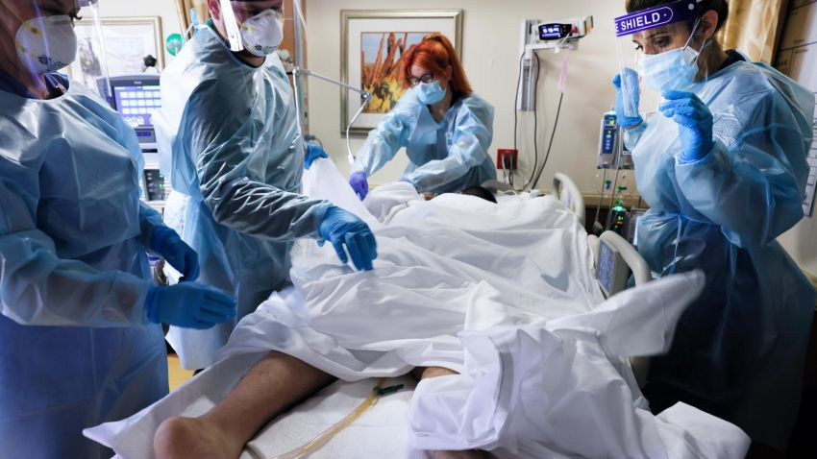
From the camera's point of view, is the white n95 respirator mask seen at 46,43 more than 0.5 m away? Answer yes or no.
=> Yes.
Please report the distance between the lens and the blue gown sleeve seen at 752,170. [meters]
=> 1.64 m.
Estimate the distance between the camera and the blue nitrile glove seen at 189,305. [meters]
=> 1.23 m.
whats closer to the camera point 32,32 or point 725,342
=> Point 32,32.
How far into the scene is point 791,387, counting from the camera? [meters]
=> 1.87 m.
